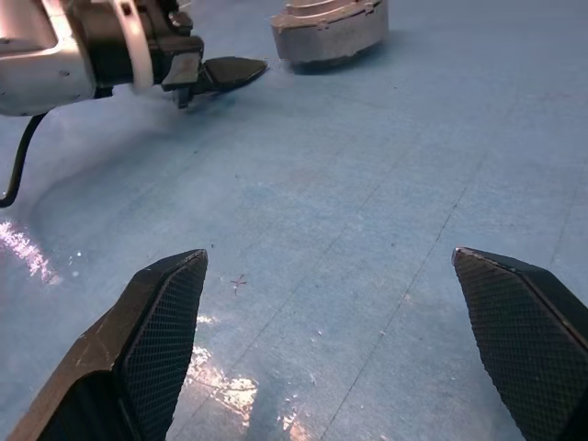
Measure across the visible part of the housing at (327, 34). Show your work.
True span ≈ 9.3 cm
Endpoints: (273, 34), (385, 34)
Apparent span = 385 - 273 = 112 px
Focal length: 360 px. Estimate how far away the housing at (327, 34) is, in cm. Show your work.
Depth = focal length × true span / apparent span = 360 × 9.3 / 112 = 29.9 cm
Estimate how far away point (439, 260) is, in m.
0.15
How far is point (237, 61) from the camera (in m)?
0.35
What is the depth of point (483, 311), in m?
0.09
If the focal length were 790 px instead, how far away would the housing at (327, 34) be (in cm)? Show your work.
Depth = focal length × true span / apparent span = 790 × 9.3 / 112 = 65.6 cm
